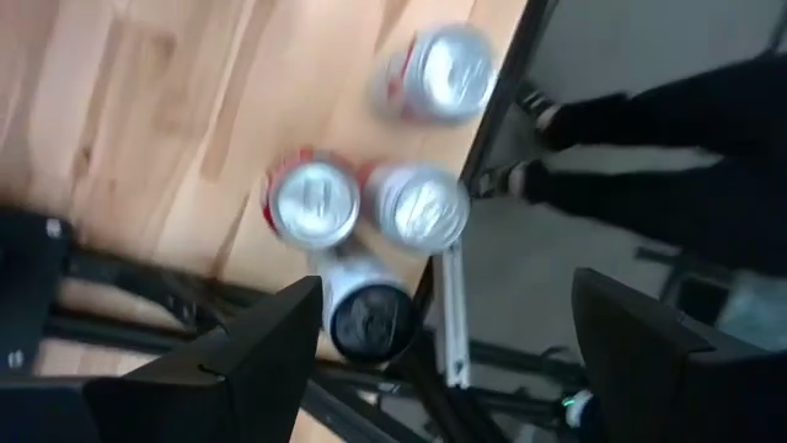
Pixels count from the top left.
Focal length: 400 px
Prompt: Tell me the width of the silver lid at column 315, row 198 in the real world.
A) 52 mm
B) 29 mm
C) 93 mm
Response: A

